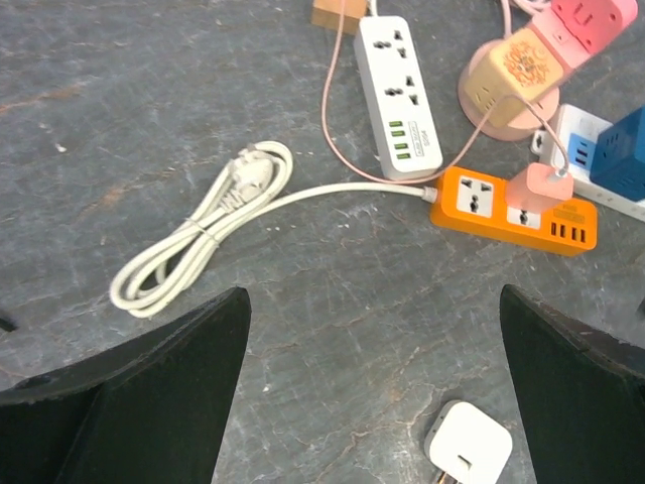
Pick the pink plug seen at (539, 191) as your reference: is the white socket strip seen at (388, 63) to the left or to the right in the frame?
left

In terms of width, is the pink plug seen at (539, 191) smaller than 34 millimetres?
No.

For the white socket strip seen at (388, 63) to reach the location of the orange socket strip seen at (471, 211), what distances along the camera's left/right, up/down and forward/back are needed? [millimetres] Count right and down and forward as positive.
(+73, +139, -15)

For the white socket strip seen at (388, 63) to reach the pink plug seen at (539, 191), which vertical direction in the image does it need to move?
down

